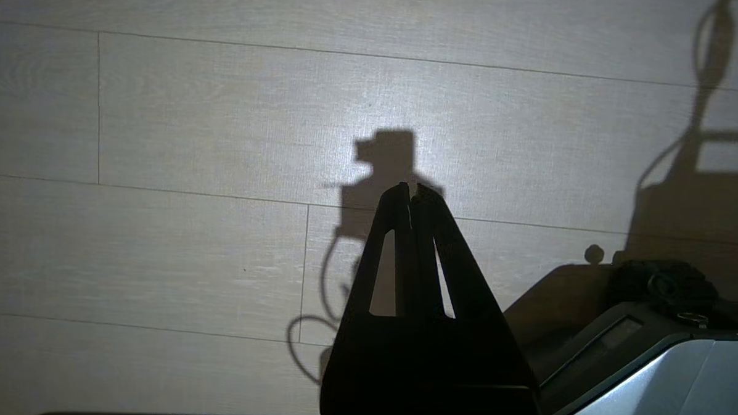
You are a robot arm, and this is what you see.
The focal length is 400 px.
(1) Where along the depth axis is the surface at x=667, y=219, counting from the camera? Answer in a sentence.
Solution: The distance between the camera and the surface at x=667, y=219 comes out to 52.1 cm.
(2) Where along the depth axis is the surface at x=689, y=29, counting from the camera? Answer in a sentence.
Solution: The distance between the camera and the surface at x=689, y=29 comes out to 49.3 cm.
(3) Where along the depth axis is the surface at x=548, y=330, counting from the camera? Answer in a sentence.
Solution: The distance between the camera and the surface at x=548, y=330 comes out to 54.1 cm.
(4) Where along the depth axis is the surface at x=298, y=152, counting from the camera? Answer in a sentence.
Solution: The distance between the camera and the surface at x=298, y=152 comes out to 52.8 cm.
